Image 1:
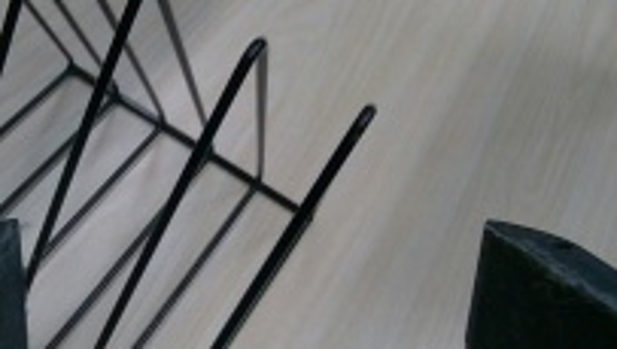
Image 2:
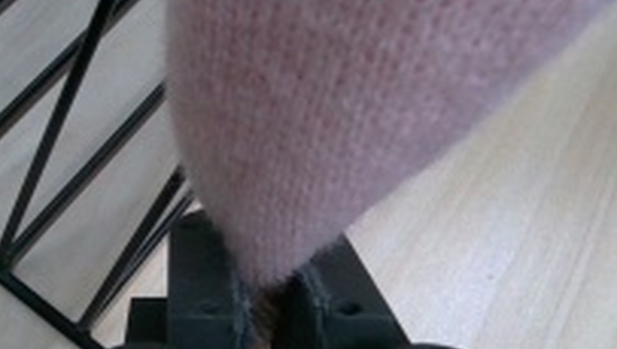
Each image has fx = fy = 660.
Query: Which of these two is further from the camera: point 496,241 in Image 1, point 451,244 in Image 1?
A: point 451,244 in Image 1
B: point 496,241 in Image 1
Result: A
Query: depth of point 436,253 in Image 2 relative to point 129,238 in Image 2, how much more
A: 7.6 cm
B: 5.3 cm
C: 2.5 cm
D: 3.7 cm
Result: D
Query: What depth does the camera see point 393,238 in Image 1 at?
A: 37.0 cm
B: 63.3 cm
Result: A
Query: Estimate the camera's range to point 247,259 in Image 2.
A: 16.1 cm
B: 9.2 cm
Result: B
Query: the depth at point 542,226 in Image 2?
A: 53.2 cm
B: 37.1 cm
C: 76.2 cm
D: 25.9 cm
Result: D
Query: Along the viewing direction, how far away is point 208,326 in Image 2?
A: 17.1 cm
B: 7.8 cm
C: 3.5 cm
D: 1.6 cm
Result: B
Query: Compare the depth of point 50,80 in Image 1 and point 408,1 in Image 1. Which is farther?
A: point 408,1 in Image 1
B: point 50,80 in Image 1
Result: A
